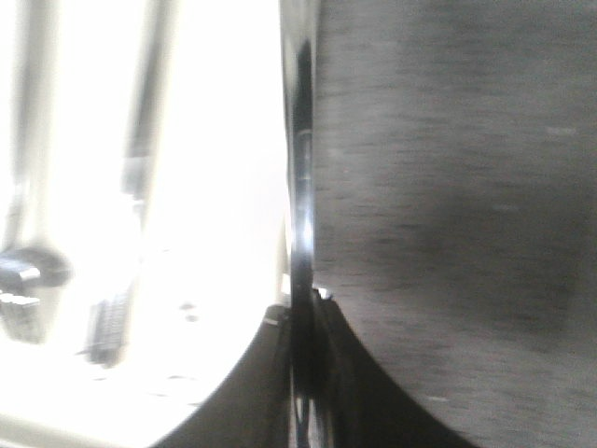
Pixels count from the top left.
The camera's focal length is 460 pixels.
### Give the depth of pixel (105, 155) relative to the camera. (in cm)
approx. 20.4 cm

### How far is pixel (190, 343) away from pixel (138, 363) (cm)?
approx. 2.7 cm

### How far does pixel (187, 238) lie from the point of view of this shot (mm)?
approx. 203 mm

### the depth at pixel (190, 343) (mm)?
approx. 207 mm

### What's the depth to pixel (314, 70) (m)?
approx. 0.190 m

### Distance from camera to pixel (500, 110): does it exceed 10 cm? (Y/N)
Y

